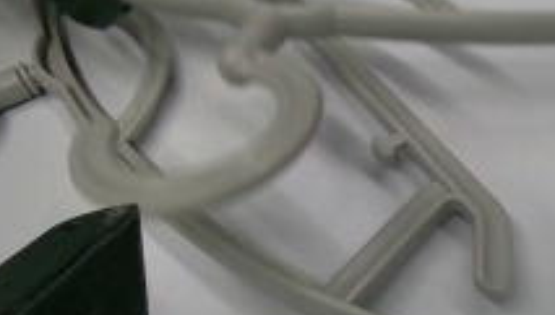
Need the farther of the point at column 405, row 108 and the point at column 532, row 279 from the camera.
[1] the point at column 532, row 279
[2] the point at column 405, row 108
[2] the point at column 405, row 108
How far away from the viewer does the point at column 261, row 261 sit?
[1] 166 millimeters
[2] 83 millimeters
[1] 166 millimeters
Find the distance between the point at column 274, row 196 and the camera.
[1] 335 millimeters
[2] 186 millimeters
[2] 186 millimeters
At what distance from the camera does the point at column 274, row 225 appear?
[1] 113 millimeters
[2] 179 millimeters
[2] 179 millimeters
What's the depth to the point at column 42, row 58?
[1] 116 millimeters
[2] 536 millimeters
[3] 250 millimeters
[3] 250 millimeters
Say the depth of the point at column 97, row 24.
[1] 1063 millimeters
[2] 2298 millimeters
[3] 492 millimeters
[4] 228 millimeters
[4] 228 millimeters
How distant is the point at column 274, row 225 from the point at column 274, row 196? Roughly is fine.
11 millimeters
